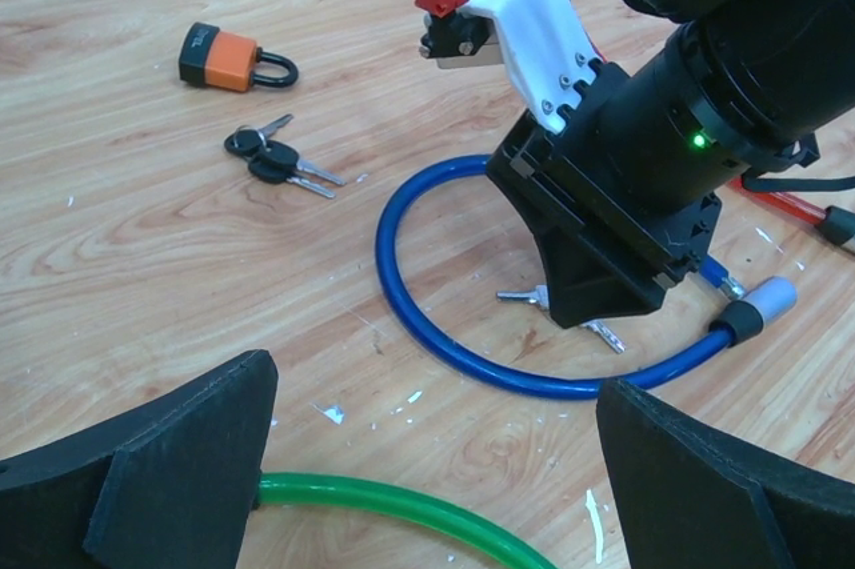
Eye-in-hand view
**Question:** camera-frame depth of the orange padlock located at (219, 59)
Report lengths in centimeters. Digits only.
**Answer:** 37.2

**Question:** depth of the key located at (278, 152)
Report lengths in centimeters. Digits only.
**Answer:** 34.9

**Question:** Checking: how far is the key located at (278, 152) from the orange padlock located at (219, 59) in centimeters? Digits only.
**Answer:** 8.4

